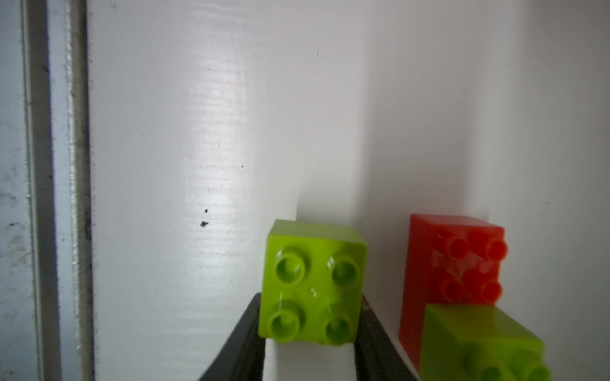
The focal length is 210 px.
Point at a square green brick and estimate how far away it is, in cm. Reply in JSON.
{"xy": [316, 254], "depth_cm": 6.6}
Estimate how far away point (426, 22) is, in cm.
9.7
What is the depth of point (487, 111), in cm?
10.3
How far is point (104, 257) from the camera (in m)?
0.098
